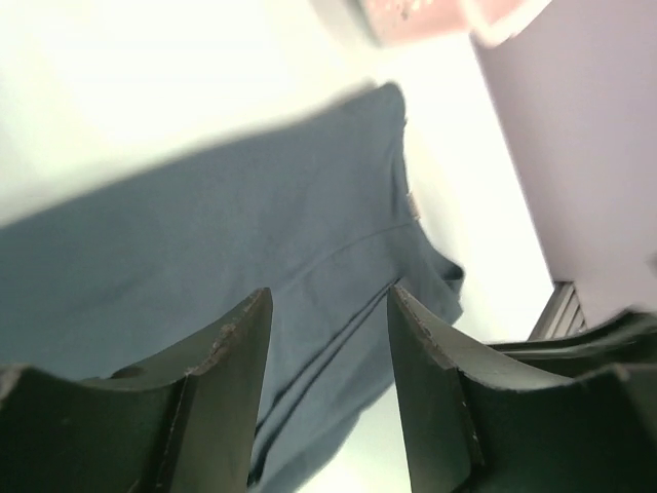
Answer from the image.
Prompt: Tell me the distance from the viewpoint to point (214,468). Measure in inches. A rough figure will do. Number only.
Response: 3

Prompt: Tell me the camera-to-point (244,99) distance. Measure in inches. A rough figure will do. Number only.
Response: 11

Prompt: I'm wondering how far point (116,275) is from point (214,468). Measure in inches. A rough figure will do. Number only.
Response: 7

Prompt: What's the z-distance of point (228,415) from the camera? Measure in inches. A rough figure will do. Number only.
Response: 3

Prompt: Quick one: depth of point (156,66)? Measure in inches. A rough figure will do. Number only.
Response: 9

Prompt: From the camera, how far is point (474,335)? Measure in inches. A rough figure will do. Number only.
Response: 17

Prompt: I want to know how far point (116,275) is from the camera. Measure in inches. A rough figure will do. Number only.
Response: 8

